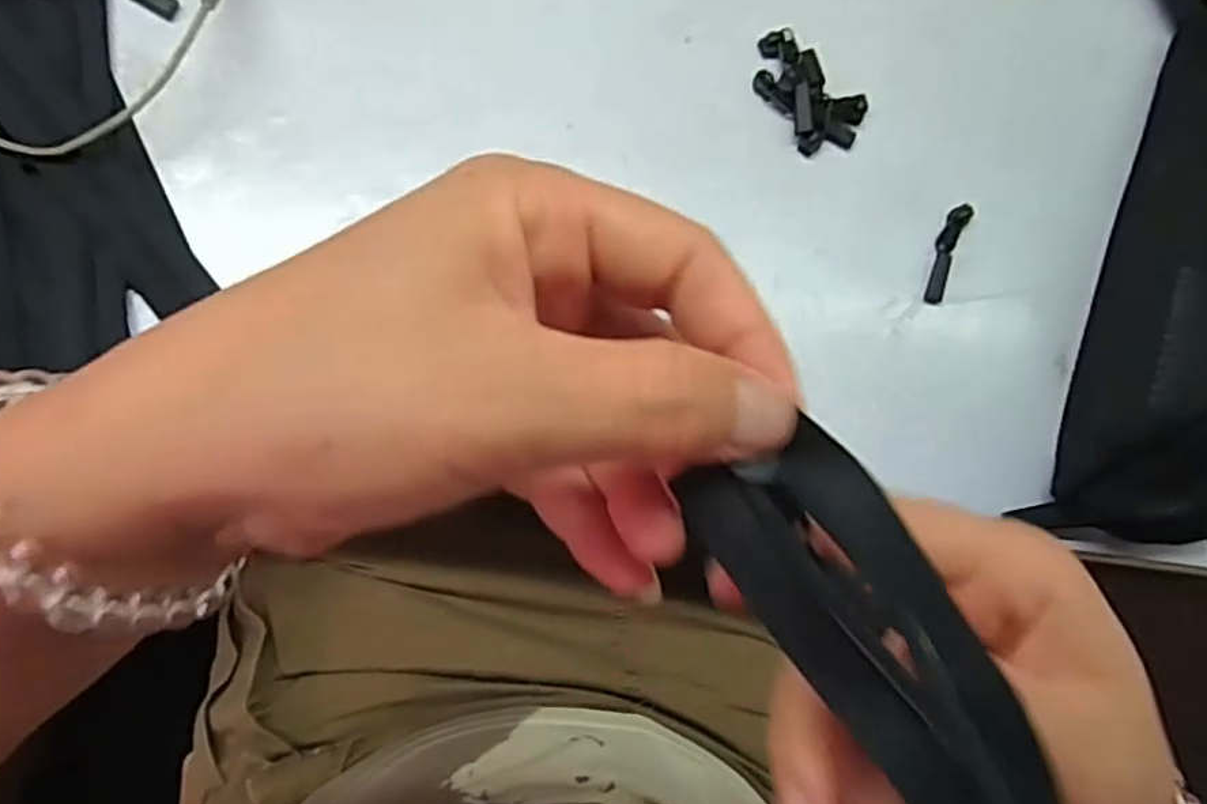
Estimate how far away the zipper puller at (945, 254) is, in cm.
41.7
